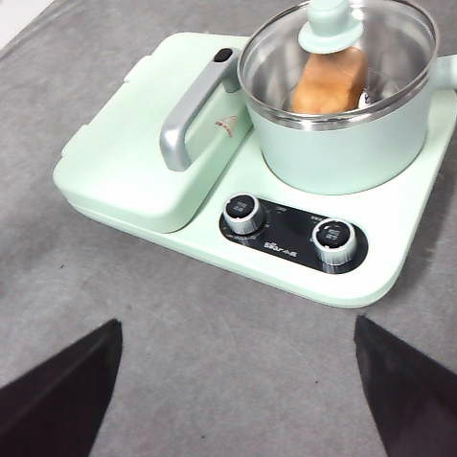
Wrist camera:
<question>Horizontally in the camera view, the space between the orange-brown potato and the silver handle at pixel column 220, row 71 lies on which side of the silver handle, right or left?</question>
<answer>right</answer>
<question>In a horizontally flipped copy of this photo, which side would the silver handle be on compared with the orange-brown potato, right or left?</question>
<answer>right</answer>
